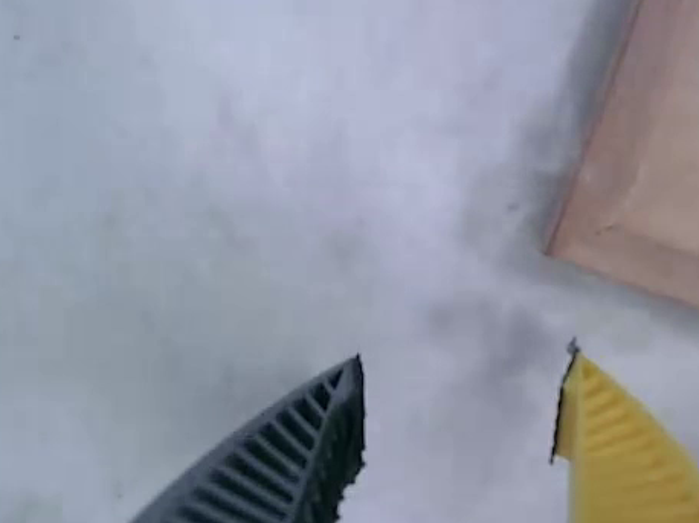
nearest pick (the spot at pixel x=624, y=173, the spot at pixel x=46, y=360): the spot at pixel x=624, y=173
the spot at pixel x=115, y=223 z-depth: 0.152 m
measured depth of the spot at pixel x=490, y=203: 0.141 m
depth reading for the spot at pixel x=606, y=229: 0.136 m
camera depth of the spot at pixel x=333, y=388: 0.120 m
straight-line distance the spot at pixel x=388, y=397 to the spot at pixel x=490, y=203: 0.047 m
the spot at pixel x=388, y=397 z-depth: 0.149 m
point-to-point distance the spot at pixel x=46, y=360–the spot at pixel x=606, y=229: 0.123 m
